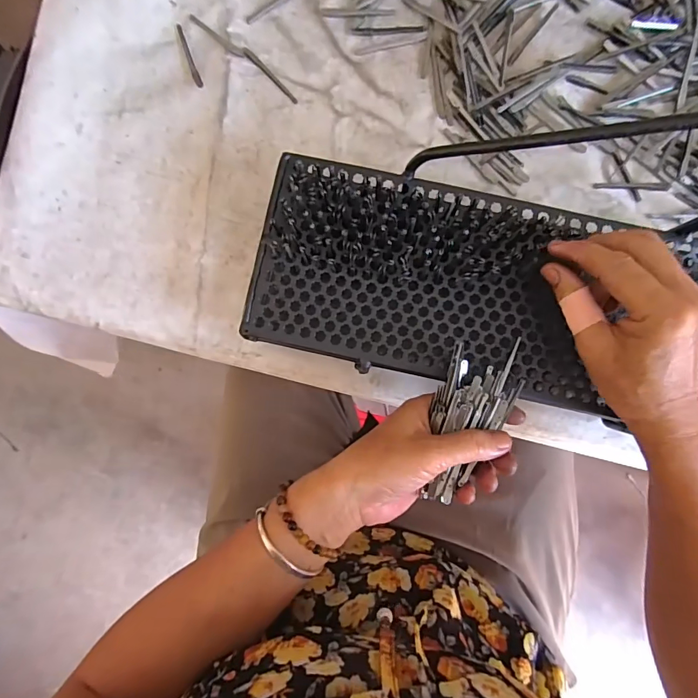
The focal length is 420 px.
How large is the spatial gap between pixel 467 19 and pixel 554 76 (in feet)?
0.310

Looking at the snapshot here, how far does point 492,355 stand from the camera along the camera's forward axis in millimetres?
309

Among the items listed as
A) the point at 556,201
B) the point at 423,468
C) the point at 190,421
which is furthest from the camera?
the point at 190,421

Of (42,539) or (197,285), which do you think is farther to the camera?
(42,539)

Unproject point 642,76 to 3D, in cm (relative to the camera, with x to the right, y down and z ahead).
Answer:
(26.0, -24.1, 37.6)

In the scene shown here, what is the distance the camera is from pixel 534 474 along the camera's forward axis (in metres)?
0.413

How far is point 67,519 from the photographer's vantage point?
100.7cm

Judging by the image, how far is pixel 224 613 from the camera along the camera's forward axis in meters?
0.264

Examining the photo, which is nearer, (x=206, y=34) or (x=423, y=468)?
(x=423, y=468)

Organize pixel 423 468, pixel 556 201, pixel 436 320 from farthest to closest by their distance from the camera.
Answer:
pixel 556 201 > pixel 436 320 > pixel 423 468

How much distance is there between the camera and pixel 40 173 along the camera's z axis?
40.0 cm

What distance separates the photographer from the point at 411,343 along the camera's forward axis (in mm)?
312

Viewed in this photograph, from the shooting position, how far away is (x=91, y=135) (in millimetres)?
403

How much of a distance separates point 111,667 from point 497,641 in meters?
0.272

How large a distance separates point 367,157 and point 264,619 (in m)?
0.379

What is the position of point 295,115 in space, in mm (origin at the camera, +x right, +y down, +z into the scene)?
(-49, -214, 395)

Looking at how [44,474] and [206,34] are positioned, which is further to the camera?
[44,474]

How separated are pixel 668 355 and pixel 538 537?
9.76 inches

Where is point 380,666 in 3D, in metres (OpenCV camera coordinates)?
(0.018, 0.179, 0.234)

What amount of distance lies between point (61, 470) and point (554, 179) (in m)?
1.164

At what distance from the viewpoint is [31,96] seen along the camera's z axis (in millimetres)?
402

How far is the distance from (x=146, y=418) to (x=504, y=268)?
0.893 meters

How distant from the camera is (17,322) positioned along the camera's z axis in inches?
18.15
